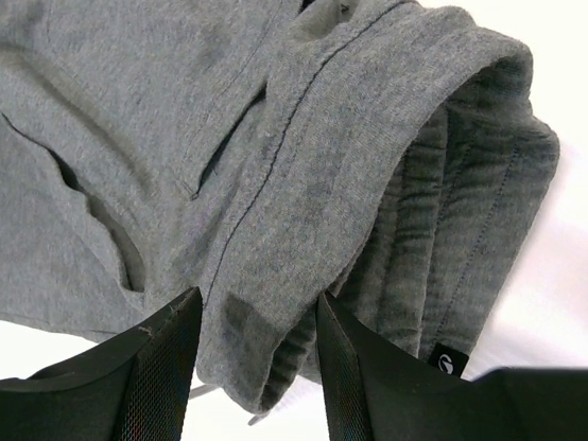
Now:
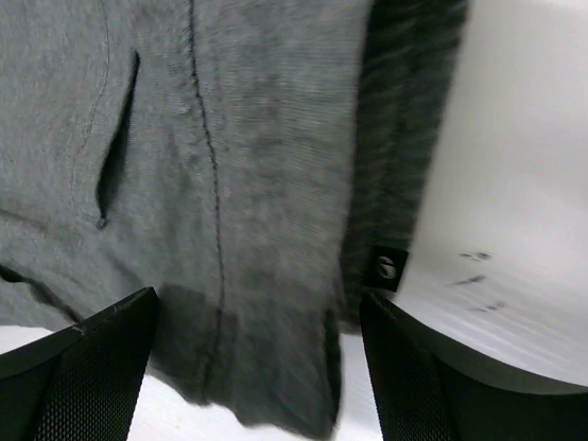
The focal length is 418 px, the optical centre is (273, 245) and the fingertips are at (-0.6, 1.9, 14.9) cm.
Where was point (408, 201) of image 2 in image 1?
[475, 313]
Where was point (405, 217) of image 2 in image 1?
[470, 326]
